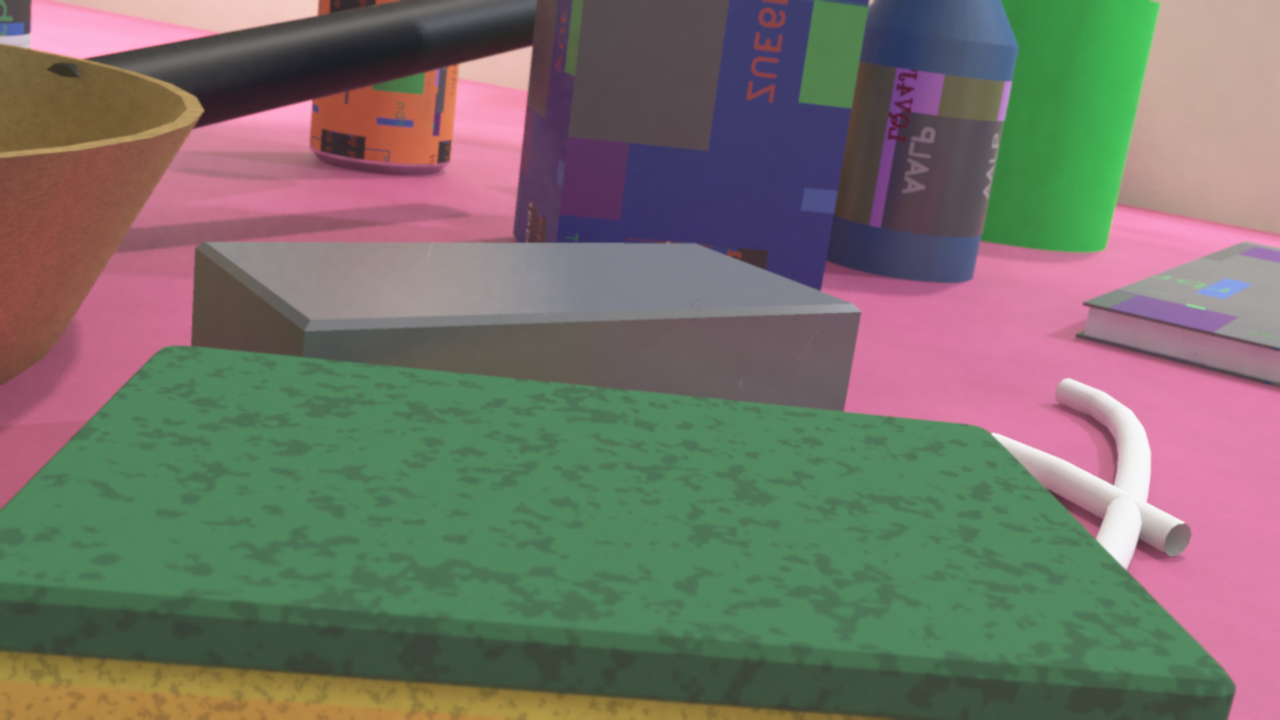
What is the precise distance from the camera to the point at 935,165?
420 millimetres

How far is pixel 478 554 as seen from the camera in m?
0.122

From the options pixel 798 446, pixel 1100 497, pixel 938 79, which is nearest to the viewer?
pixel 798 446

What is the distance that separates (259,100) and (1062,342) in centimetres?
22.3

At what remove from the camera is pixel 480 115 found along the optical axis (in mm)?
736

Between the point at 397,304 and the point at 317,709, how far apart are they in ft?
0.290

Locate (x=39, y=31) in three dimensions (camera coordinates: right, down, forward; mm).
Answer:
(-390, -214, 885)

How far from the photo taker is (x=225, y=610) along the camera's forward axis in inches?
4.23

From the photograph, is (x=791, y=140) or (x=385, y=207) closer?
(x=791, y=140)

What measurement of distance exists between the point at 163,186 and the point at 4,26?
6.3 centimetres

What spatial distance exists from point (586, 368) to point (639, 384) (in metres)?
0.010

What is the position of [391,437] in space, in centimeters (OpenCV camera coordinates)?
(-2.7, 0.8, 14.9)

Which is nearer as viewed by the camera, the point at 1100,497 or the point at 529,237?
the point at 1100,497

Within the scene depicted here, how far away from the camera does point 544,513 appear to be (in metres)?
0.134

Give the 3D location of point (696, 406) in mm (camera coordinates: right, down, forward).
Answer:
(7, 6, 175)

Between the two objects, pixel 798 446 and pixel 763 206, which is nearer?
pixel 798 446

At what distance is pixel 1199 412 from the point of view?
1.035 feet

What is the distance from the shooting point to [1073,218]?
0.526 meters

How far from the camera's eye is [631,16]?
1.089 feet

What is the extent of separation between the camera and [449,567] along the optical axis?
4.68 inches

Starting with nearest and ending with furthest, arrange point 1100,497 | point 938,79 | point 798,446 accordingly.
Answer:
1. point 798,446
2. point 1100,497
3. point 938,79

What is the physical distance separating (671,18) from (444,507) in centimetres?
22.6

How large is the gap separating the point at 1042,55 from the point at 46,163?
402mm
